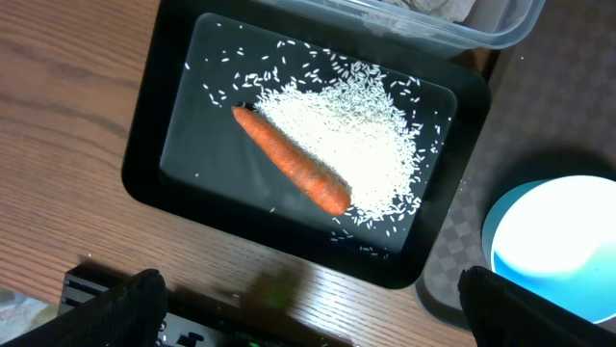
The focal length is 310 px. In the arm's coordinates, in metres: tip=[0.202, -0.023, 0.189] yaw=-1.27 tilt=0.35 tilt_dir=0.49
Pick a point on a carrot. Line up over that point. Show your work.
Carrot: at (315, 181)
Where the gripper would land: (322, 190)
Gap right in the picture ≈ -0.006 m
Gap up in the picture ≈ 0.006 m
Picture right, in the arm's axes = (cos(yaw), sin(yaw)) = (cos(-1.27), sin(-1.27)) = (0.296, -0.955)
Picture up, in the arm's axes = (-sin(yaw), cos(yaw)) = (0.955, 0.296)
Move = gap right · picture right + gap up · picture up = -0.006 · (0.296, -0.955) + 0.006 · (0.955, 0.296) = (0.004, 0.008) m
Goal = tip + move = (0.202, -0.023) + (0.004, 0.008) = (0.206, -0.015) m
Distance to move = √(0.004² + 0.008²) = 0.009 m
Lined up to begin with (within 0.02 m)? 0.009 < 0.02, so yes
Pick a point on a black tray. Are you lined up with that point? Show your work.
Black tray: at (187, 141)
Where the gripper would land: (322, 190)
Gap right in the picture ≈ -0.131 m
Gap up in the picture ≈ 0.040 m
Picture right, in the arm's axes = (cos(yaw), sin(yaw)) = (cos(-1.27), sin(-1.27)) = (0.296, -0.955)
Picture up, in the arm's axes = (-sin(yaw), cos(yaw)) = (0.955, 0.296)
Move = gap right · picture right + gap up · picture up = -0.131 · (0.296, -0.955) + 0.040 · (0.955, 0.296) = (-0.001, 0.137) m
Goal = tip + move = (0.202, -0.023) + (-0.001, 0.137) = (0.201, 0.114) m
Distance to move = √((-0.001)² + 0.137²) = 0.137 m
Lined up (within 0.02 m)? 0.137 ≥ 0.02, so no
